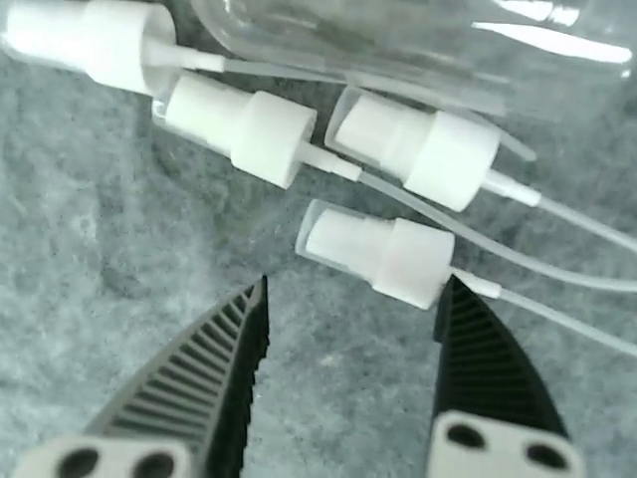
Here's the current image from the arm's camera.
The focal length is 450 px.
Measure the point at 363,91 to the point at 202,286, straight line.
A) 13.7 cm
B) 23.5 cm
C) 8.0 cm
C
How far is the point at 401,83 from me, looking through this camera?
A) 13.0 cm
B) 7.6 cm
A
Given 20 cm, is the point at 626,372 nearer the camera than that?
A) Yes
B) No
A
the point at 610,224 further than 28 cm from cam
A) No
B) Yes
A
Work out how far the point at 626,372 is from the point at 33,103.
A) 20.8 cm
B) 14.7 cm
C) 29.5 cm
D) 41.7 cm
A
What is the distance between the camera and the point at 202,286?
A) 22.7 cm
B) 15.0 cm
B
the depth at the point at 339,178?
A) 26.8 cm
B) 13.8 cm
B
